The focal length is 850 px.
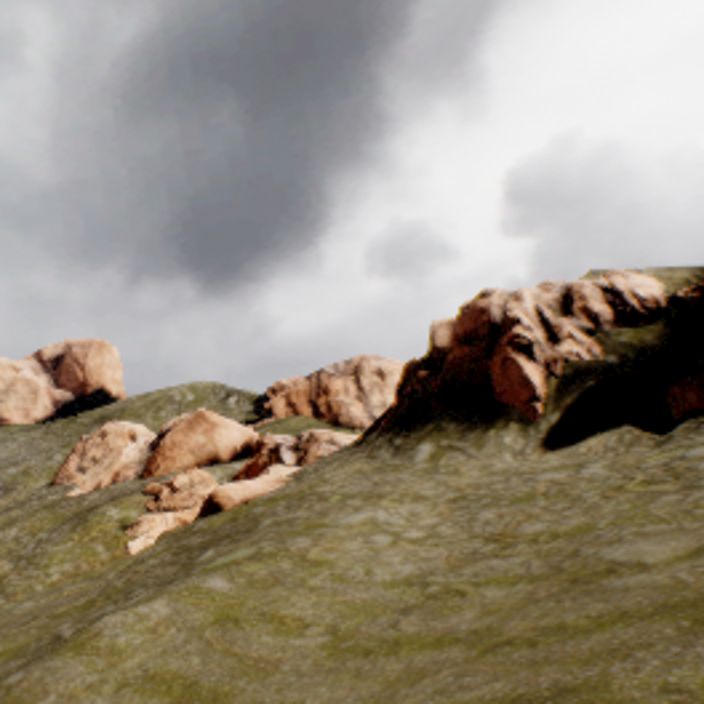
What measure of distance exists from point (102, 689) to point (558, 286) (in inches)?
1074

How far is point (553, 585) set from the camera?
51.8ft

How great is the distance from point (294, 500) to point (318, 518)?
3.64 m

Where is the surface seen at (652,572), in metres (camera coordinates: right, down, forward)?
(4.66, 3.69, 14.78)

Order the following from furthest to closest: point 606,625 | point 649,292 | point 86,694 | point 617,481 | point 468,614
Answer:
point 649,292 > point 617,481 > point 468,614 > point 86,694 > point 606,625

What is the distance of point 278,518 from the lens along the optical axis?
26.0m

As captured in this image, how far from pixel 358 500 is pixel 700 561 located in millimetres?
13513

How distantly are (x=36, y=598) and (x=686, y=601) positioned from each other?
34156mm

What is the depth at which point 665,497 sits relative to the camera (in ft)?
66.3

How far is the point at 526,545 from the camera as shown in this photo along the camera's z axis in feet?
64.2

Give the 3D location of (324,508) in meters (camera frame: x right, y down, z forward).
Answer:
(-1.04, 5.00, 26.50)

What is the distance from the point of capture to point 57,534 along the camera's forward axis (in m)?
51.6

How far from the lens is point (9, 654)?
73.4ft

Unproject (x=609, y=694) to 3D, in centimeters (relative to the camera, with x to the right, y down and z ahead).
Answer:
(257, 363, 927)

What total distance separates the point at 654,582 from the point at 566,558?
3.56 m

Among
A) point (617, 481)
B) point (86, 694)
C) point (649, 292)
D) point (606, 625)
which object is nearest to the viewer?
point (606, 625)

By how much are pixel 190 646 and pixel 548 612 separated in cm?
636

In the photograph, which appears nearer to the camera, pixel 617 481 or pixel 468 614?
pixel 468 614

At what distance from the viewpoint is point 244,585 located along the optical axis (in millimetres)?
18865

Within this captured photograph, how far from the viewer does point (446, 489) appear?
26.7 m

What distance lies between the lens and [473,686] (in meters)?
11.4

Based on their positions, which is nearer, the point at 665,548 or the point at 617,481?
the point at 665,548

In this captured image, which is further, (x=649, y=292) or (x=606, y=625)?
(x=649, y=292)
